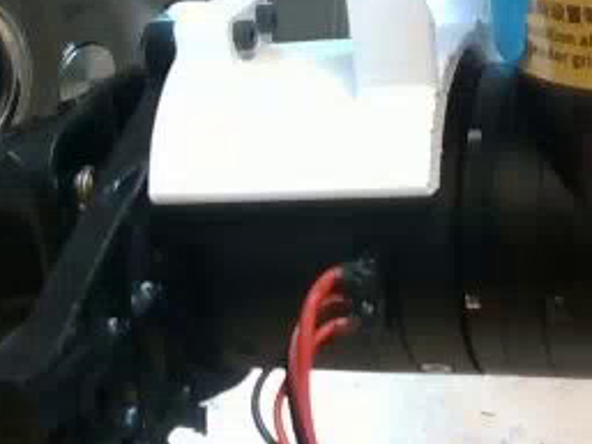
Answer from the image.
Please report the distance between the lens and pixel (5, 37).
33.2 centimeters
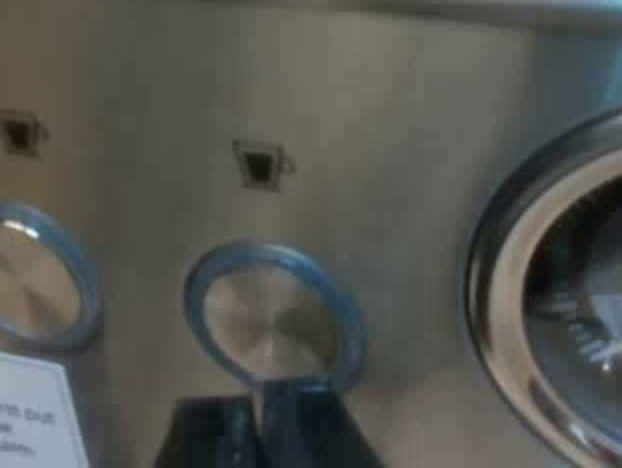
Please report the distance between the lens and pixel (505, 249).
11.2 centimeters
